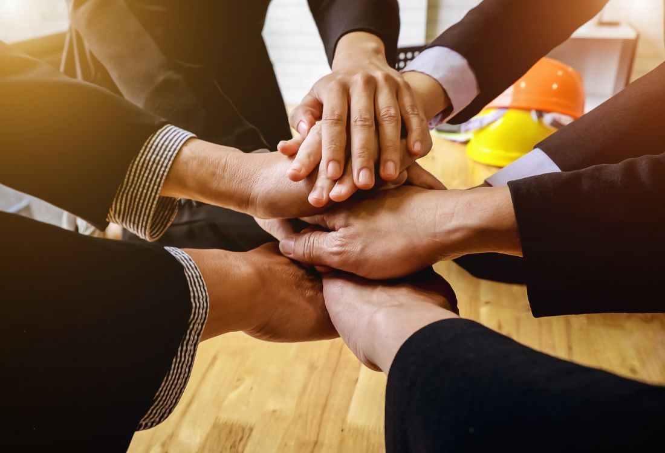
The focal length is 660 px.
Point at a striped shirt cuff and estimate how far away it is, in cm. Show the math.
Position in the image: (185, 345)
Opposite edges: (158, 424), (198, 268)
Size in pixels = sqrt((198 - 158)**2 + (424 - 268)**2) = 161 px
Real size ~ 15.2 cm
Distance = focal length * real size / size in pixels = 660 * 15.2 / 161 = 62.3 cm
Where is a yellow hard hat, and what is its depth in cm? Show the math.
Position in the image: (507, 137)
Opposite edges: (466, 153), (544, 122)
Size in pixels = sqrt((544 - 466)**2 + (153 - 122)**2) = 84 px
Real size ~ 19.5 cm
Distance = focal length * real size / size in pixels = 660 * 19.5 / 84 = 153.2 cm
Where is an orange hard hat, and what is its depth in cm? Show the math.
Position in the image: (546, 90)
Opposite edges: (489, 103), (583, 86)
Size in pixels = sqrt((583 - 489)**2 + (103 - 86)**2) = 96 px
Real size ~ 21.8 cm
Distance = focal length * real size / size in pixels = 660 * 21.8 / 96 = 149.9 cm
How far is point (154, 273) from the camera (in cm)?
60.8
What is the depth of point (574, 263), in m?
0.64
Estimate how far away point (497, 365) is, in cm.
50.4
